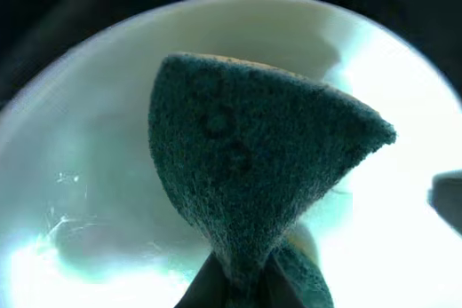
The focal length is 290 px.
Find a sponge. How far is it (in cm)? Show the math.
Position in the image: (259, 133)
Endpoints: (154, 85), (301, 213)
Span in the image = √((301 - 154)² + (213 - 85)²) = 195 px
Physical span ≈ 5.3 cm
Distance = focal length × physical span / span in the image = 290 × 5.3 / 195 = 7.9 cm
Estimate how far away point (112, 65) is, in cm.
9.3
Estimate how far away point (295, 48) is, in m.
0.11
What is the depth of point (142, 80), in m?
0.10
